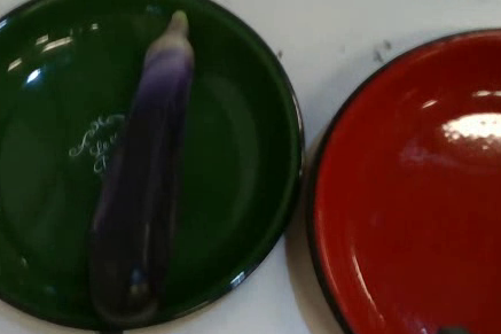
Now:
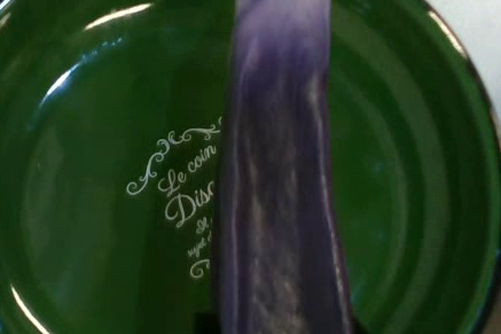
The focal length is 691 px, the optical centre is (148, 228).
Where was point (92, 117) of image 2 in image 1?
[49, 106]
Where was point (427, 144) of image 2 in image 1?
[258, 122]
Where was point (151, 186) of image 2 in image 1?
[85, 151]
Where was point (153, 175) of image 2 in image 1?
[87, 144]
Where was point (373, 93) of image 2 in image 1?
[228, 92]
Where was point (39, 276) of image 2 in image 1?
[8, 204]
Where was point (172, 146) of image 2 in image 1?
[100, 126]
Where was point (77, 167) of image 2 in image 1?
[37, 137]
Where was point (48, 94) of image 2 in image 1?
[21, 91]
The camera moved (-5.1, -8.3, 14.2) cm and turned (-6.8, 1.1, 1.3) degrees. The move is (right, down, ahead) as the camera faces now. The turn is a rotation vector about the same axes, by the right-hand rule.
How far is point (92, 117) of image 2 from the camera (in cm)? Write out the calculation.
Same point in image 1: (49, 106)
Lens distortion: small
With the camera's turn undone = (49, 106) rotated by (6.8, -1.1, -1.3) degrees = (29, 21)
Disparity in y = 21 - 117 = -96 px
Pixels from centre = 21 - 228 = -207 px
Depth = (focal length * move down - pixels from centre * move ahead) / disparity = (691 * (-8.3) - (-207) * 14.2) / (-96) = (-5735.3 - (-2939.4)) / (-96) = -2795.9 / (-96) = 29.1 cm
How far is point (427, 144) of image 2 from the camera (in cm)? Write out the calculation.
Same point in image 1: (258, 122)
Lens distortion: small
With the camera's turn undone = (258, 122) rotated by (6.8, -1.1, -1.3) degrees = (244, 34)
Disparity in x = 244 - 427 = -183 px
Pixels from centre = 244 - 148 = 96 px
Depth = (focal length * move right - pixels from centre * move ahead) / disparity = (691 * (-5.1) - 96 * 14.2) / (-183) = (-3524.1 - 1363.2) / (-183) = -4887.3 / (-183) = 26.7 cm
